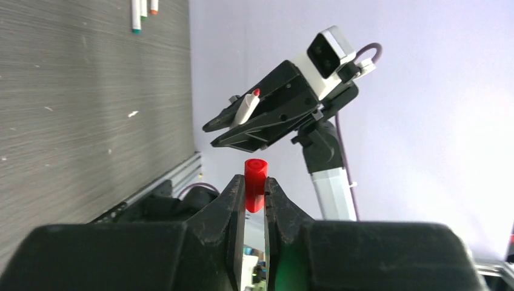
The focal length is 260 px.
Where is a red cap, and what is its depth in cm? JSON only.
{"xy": [256, 166], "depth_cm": 13.7}
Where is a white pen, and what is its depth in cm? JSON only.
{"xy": [134, 20], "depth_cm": 47.1}
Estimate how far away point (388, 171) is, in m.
0.74
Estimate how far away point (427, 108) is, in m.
0.69
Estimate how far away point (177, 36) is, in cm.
64.5
